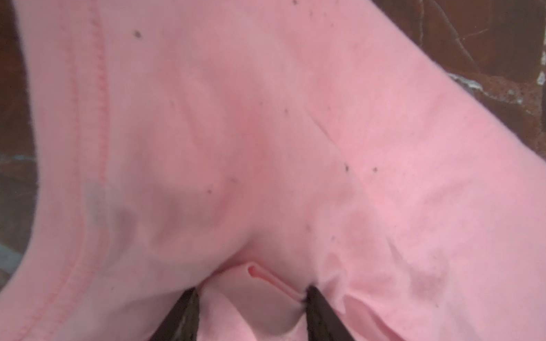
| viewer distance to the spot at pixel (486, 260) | 5.0 inches |
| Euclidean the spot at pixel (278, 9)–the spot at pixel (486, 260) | 5.9 inches |
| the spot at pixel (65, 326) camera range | 3.0 inches |
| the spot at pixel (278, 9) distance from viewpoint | 3.3 inches |
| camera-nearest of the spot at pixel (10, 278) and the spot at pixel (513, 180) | the spot at pixel (10, 278) |
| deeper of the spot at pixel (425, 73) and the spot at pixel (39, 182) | the spot at pixel (425, 73) |
